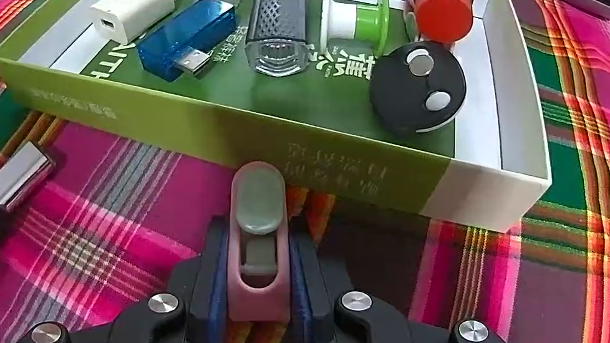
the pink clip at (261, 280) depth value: 105 millimetres
